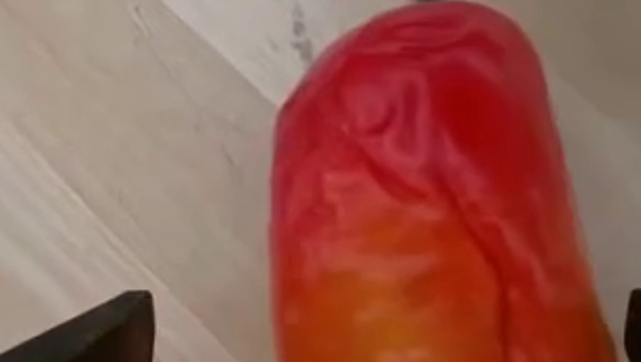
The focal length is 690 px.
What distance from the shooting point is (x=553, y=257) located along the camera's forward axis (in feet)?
0.333

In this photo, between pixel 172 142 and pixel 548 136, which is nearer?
pixel 548 136

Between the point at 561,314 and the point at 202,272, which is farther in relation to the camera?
the point at 202,272

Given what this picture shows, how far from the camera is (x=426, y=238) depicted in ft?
0.330

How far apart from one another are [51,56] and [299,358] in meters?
0.106

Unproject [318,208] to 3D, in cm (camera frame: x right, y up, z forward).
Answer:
(0.0, -0.4, 10.9)

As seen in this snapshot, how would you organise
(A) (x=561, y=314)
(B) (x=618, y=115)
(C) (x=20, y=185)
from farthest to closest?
(C) (x=20, y=185) → (B) (x=618, y=115) → (A) (x=561, y=314)

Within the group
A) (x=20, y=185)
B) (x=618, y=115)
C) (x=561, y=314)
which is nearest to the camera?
(x=561, y=314)

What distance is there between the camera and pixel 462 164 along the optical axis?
10.2 centimetres

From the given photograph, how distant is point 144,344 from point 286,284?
0.95 inches

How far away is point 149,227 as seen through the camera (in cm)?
16.2

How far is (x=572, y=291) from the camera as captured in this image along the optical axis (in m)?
0.102

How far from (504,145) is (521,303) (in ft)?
0.078

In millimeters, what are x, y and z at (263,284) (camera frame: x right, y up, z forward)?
(-13, -24, 157)

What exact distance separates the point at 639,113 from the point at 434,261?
0.248 feet

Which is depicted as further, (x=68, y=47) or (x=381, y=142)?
(x=68, y=47)

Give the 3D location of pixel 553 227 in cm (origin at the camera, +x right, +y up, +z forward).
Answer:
(3.5, -0.7, 10.4)

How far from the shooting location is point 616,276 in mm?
145

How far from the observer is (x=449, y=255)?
0.327ft

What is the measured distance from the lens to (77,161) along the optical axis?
16.6 cm

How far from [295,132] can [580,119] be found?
70mm

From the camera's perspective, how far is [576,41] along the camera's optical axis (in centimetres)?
15.1

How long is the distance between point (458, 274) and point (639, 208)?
0.068 meters
